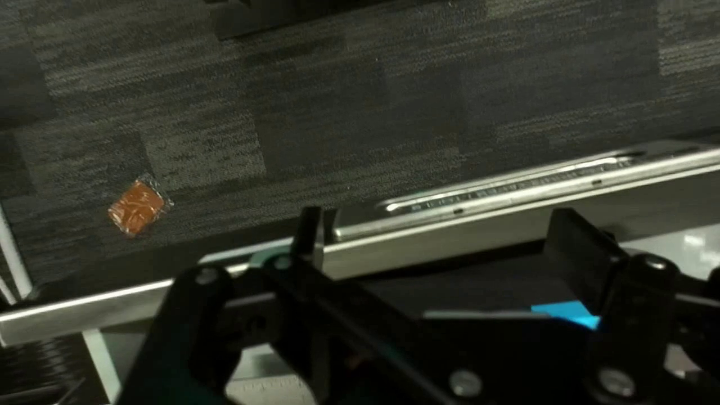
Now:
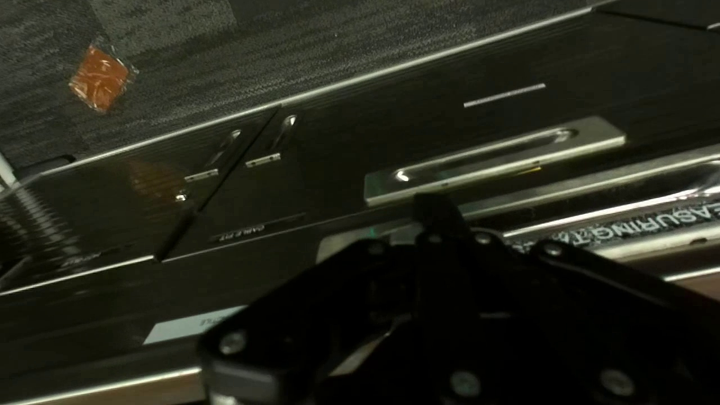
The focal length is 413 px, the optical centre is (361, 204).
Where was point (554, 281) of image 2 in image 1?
on the gripper
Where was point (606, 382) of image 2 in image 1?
on the gripper
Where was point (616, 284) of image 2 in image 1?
on the gripper
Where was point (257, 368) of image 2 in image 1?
on the gripper
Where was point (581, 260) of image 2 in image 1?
on the gripper
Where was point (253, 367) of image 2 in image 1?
on the gripper
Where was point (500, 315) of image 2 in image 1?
on the gripper
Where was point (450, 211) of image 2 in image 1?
on the gripper
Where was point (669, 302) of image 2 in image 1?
on the gripper
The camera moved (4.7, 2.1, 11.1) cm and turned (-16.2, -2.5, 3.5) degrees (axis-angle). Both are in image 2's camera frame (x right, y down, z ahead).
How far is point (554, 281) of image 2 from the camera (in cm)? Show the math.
Same point in image 1: it moves with the camera, so can't triangulate
Depth ≈ 9.9 cm
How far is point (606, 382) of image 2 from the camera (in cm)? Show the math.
Same point in image 1: it moves with the camera, so can't triangulate
Depth ≈ 6.8 cm
